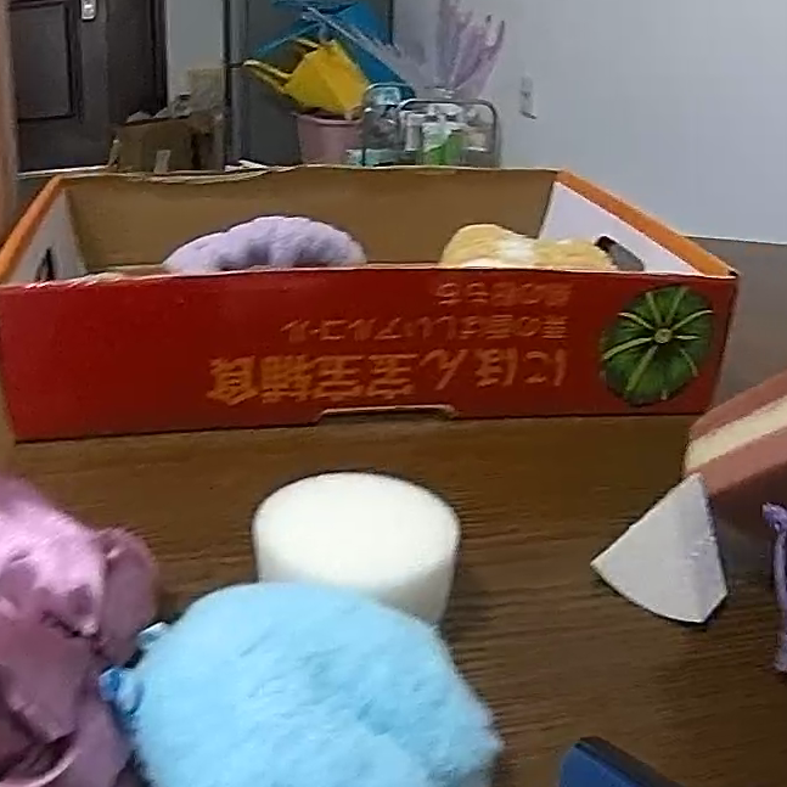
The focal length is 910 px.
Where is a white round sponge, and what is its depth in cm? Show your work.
Position in the image: (355, 538)
Endpoints: (256, 509), (458, 563)
Apparent size = √((458 − 256)² + (563 − 509)²) = 209 px
Real size ≈ 6.2 cm
Distance from the camera = focal length × real size ÷ apparent size = 910 × 6.2 ÷ 209 = 27.0 cm
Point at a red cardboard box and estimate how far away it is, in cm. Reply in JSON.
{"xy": [353, 367], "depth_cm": 37.0}
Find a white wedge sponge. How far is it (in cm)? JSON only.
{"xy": [663, 556], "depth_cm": 27.1}
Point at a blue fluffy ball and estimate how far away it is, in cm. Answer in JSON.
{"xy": [304, 745], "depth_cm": 19.1}
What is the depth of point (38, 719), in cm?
18.0
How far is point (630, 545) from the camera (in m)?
0.28
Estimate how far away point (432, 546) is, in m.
0.25
